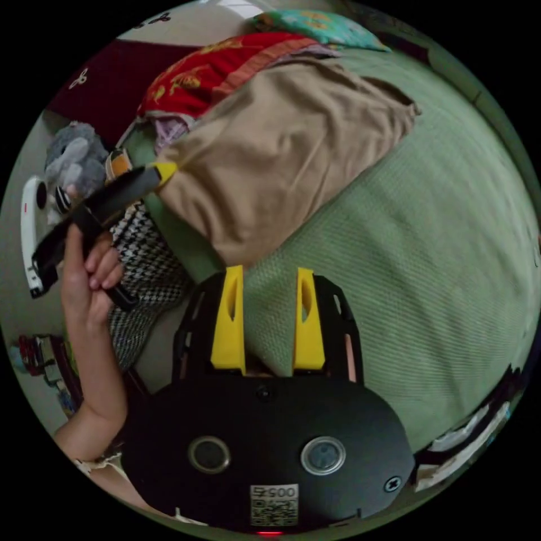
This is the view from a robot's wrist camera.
Who is nearer to the camera, the spot at pixel (x=266, y=331) or the spot at pixel (x=357, y=167)?
the spot at pixel (x=357, y=167)
does the spot at pixel (x=284, y=346) sit further than 35cm away from the lens
Yes or no?
no
Can you tell how far the spot at pixel (x=270, y=368) is from the camera?
about 22.4cm
